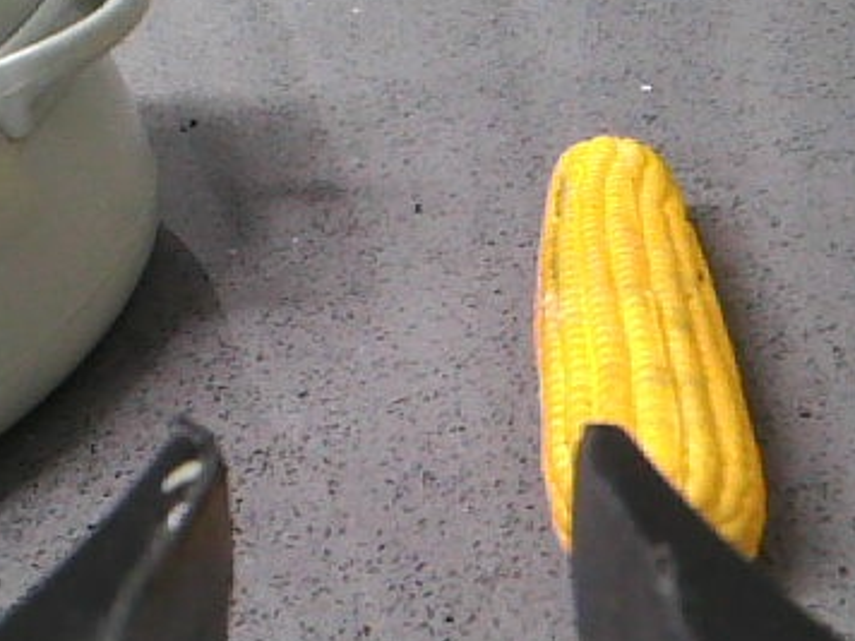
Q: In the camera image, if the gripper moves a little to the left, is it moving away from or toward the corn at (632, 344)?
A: away from
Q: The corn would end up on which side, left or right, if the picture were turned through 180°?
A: left
